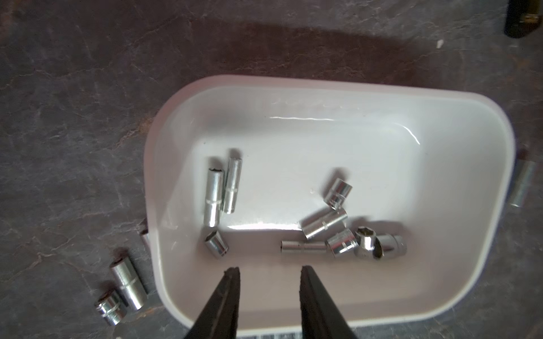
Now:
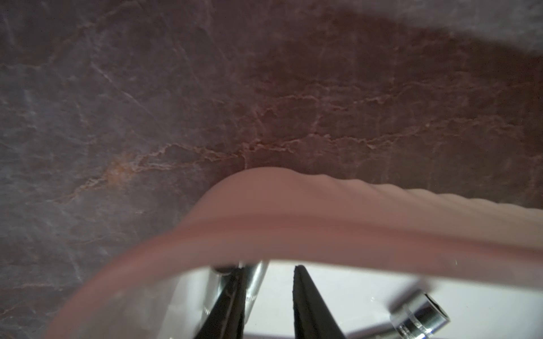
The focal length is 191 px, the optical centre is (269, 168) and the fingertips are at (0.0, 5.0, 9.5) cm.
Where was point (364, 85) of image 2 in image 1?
[274, 59]
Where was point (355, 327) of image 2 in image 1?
[305, 215]
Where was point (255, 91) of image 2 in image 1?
[219, 68]
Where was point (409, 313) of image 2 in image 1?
[332, 191]
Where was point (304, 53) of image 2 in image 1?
[241, 46]
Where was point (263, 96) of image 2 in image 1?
[224, 70]
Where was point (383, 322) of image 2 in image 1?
[323, 207]
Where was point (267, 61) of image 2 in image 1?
[223, 52]
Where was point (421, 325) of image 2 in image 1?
[340, 195]
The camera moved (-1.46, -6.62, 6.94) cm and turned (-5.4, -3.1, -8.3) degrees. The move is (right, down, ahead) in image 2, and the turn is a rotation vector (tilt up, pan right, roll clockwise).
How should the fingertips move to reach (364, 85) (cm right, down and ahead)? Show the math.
Same point in image 1: (274, 59)
Lens distortion: small
Corrected for the turn = (274, 59) rotated by (5.4, 3.1, 8.3) degrees = (303, 36)
Parallax in x = 303 - 364 = -61 px
Pixels from centre = 303 - 269 = 34 px
Depth = (focal length * move right - pixels from centre * move ahead) / parallax = (191 * (-1.46) - 34 * 6.94) / (-61) = (-278.86 - 235.96) / (-61) = -514.82 / (-61) = 8.4 cm
Right of the camera ≈ 4.2 cm
Down from the camera ≈ -3.4 cm
Offset = (right, down, depth) - fingertips = (4.2, -3.4, 8.4) - (0.0, 5.0, 9.5) = (4.2, -8.4, -1.1) cm
Between the fingers? no
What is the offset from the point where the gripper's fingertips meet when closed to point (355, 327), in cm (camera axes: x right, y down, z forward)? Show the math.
Same point in image 1: (305, 215)
Lens distortion: small
Corrected for the turn = (305, 215) rotated by (5.4, 3.1, 8.3) degrees = (309, 202)
Parallax in y = 202 - 327 = -125 px
Pixels from centre = 202 - 168 = 34 px
Depth = (focal length * move down - pixels from centre * move ahead) / parallax = (191 * (-6.62) - 34 * 6.94) / (-125) = (-1264.42 - 235.96) / (-125) = -1500.38 / (-125) = 12.0 cm
Right of the camera ≈ 5.4 cm
Down from the camera ≈ 9.4 cm
Offset = (right, down, depth) - fingertips = (5.4, 9.4, 12.0) - (0.0, 5.0, 9.5) = (5.4, 4.4, 2.5) cm
Between the fingers? no
